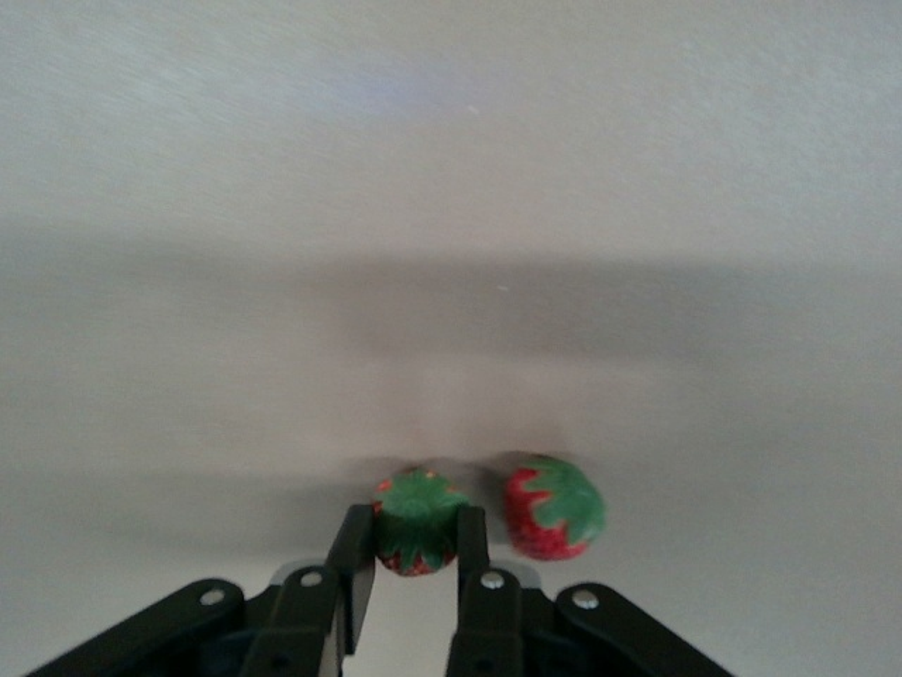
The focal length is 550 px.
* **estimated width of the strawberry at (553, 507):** 3.0 cm.
